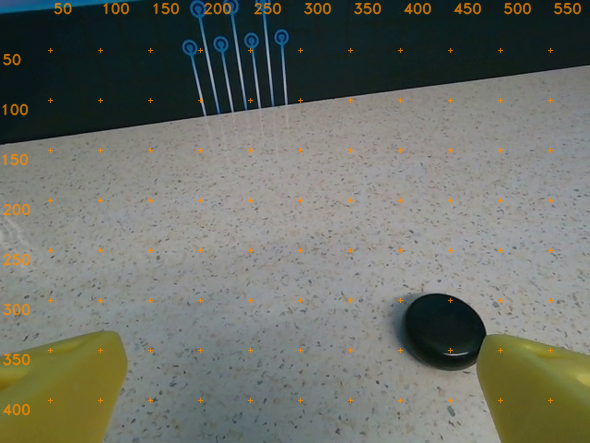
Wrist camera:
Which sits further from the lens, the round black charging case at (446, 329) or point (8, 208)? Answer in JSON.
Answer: {"estimate": "point (8, 208)"}
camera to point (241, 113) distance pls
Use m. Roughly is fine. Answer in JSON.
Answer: {"estimate_m": 0.48}
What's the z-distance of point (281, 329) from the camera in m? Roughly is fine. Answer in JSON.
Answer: {"estimate_m": 0.24}
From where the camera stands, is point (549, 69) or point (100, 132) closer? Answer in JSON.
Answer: {"estimate": "point (100, 132)"}
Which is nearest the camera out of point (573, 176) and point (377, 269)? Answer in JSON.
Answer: {"estimate": "point (377, 269)"}
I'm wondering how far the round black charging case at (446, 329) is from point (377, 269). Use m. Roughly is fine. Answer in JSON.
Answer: {"estimate_m": 0.07}
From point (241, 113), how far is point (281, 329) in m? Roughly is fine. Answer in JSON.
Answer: {"estimate_m": 0.33}
